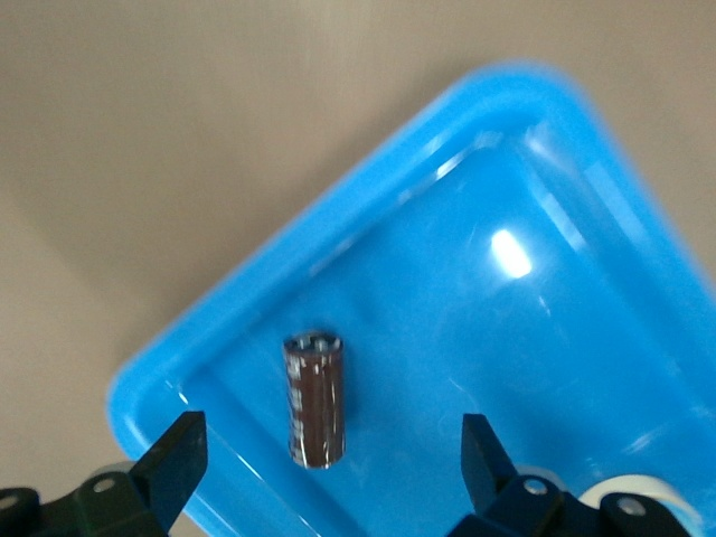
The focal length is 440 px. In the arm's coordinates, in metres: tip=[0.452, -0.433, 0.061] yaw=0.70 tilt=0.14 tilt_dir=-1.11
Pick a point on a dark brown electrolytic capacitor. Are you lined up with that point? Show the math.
Dark brown electrolytic capacitor: pixel (314, 352)
Where the gripper would land: (343, 381)
Offset right in the picture ≈ -0.013 m
Offset up in the picture ≈ 0.017 m
Picture right, in the arm's axes = (cos(yaw), sin(yaw)) = (cos(0.70), sin(0.70)) = (0.765, 0.644)
Picture up, in the arm's axes = (-sin(yaw), cos(yaw)) = (-0.644, 0.765)
Move = offset right × picture right + offset up × picture up = -0.013 × (0.765, 0.644) + 0.017 × (-0.644, 0.765) = (-0.021, 0.005) m
New position = tip + move = (0.452, -0.433) + (-0.021, 0.005) = (0.431, -0.428) m
Length of the move = √((-0.021)² + 0.005²) = 0.022 m
Lined up (within 0.02 m)? 0.022 ≥ 0.02, so no
